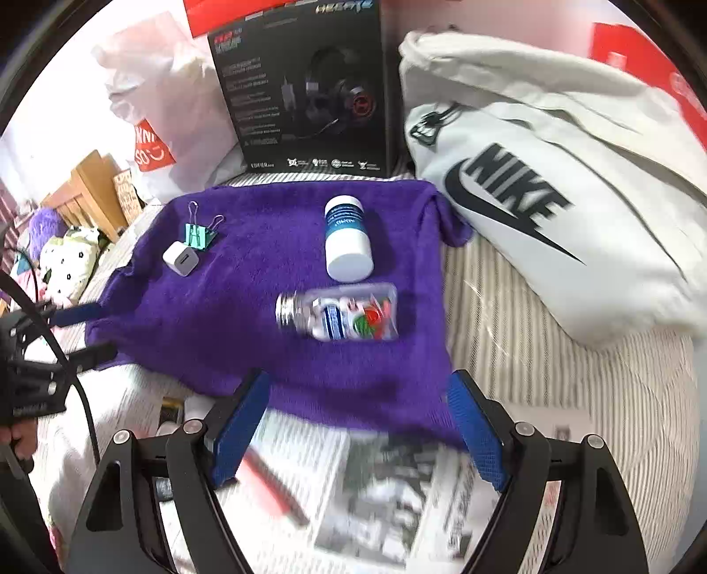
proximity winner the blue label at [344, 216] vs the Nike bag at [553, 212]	The Nike bag.
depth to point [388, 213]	24.9 cm.
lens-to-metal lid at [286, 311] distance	17.6 cm.
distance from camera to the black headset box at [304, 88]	22.7 cm.
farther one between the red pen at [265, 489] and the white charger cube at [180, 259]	The white charger cube.
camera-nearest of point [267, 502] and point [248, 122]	Point [267, 502].
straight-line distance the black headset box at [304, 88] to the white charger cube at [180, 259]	22.6 cm.
